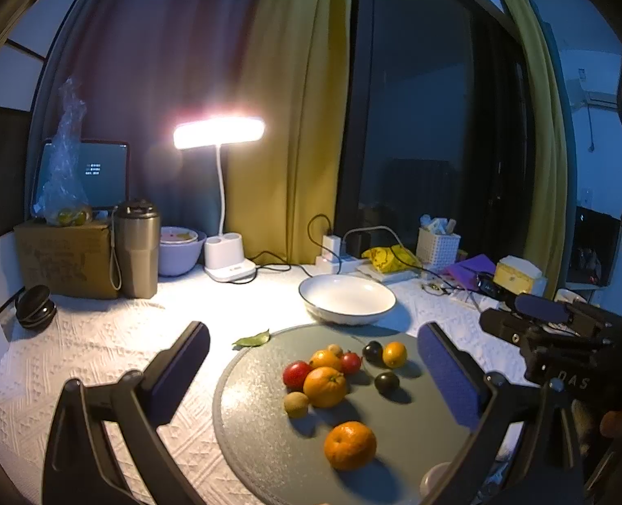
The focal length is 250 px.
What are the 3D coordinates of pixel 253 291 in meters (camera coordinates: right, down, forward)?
(-0.112, 0.076, 0.476)

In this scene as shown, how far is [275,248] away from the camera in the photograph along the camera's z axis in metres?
0.629

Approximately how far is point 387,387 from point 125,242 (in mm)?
426

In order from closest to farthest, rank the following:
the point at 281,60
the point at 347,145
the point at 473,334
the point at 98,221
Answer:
the point at 98,221, the point at 473,334, the point at 281,60, the point at 347,145

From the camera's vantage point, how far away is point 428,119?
75.0 centimetres

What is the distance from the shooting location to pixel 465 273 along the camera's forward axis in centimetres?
55.5

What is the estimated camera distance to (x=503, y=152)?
0.856 m

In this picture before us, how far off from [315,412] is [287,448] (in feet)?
0.179

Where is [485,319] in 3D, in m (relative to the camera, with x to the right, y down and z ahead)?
(0.127, 0.048, 0.144)

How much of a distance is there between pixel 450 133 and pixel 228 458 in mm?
1153

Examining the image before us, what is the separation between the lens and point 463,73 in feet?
2.563

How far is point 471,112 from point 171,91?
3.954 feet

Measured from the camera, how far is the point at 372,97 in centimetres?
62.6

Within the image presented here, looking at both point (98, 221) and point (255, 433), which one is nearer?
point (255, 433)

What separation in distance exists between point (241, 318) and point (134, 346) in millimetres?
176

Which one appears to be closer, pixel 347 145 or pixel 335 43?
pixel 335 43

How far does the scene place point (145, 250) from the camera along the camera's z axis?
0.345 metres

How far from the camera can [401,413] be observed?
0.216 meters

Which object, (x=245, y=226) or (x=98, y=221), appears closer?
(x=98, y=221)

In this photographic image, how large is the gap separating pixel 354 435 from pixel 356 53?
0.840m

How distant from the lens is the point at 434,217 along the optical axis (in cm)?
91.6

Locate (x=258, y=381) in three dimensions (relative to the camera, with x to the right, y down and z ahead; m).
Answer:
(-0.060, 0.146, 0.252)

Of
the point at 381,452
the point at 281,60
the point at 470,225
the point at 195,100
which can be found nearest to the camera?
the point at 381,452
